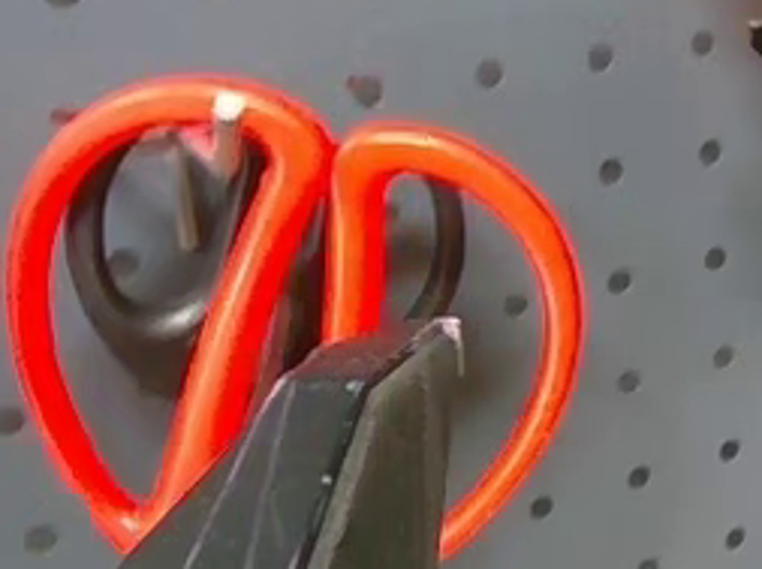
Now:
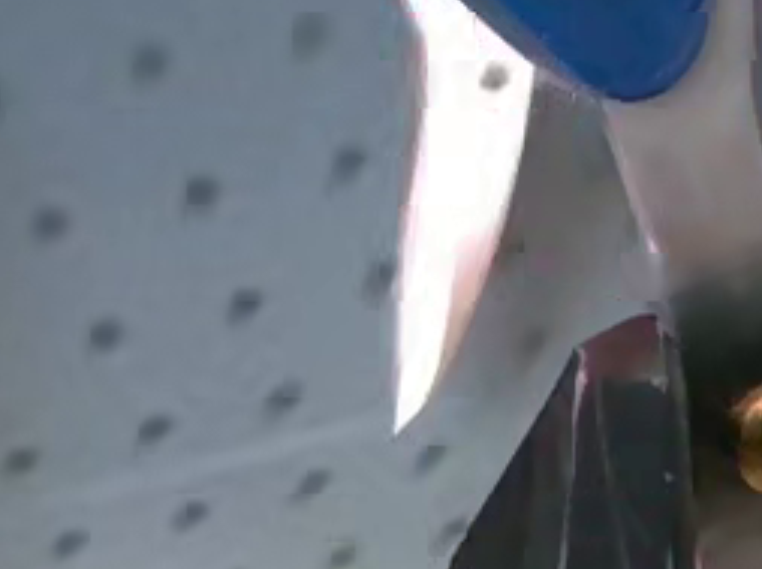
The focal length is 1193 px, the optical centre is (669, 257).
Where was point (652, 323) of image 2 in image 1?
on the gripper
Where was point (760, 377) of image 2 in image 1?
out of view
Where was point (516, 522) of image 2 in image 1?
on the gripper
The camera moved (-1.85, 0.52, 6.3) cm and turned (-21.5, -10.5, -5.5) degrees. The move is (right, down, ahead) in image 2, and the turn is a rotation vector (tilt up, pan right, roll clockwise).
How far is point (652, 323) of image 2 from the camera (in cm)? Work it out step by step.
Match in image 1: it moves with the camera, so can't triangulate
Depth by eye ≈ 9.7 cm
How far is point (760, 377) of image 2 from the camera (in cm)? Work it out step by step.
Match in image 1: out of view, so can't triangulate
Depth by eye ≈ 9.9 cm
